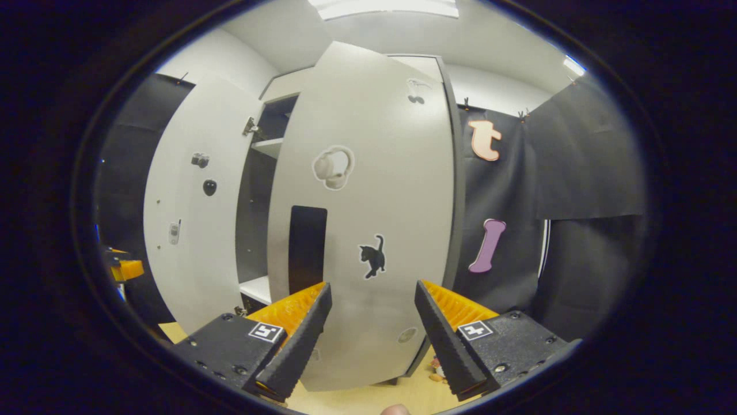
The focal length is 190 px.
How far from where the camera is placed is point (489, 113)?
0.802 meters

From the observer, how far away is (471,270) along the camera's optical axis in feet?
2.596

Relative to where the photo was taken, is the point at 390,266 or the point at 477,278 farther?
the point at 477,278

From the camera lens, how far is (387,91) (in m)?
0.288

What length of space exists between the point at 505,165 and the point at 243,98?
1176 mm

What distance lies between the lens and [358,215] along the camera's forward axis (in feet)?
0.914

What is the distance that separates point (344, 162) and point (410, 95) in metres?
0.206

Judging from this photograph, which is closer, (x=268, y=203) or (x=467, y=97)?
(x=268, y=203)

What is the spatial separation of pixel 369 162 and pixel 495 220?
0.821 m

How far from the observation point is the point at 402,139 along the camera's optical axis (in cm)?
28.2

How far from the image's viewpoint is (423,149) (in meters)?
0.281

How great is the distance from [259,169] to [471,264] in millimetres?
1012

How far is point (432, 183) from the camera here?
0.279 metres

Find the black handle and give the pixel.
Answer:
(307, 248)

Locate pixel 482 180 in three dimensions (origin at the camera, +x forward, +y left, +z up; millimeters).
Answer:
(799, -583, 179)

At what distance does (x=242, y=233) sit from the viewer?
41.5cm

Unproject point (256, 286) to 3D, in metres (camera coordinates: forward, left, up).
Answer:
(0.428, 0.332, -0.255)

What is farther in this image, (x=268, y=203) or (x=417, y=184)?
(x=268, y=203)
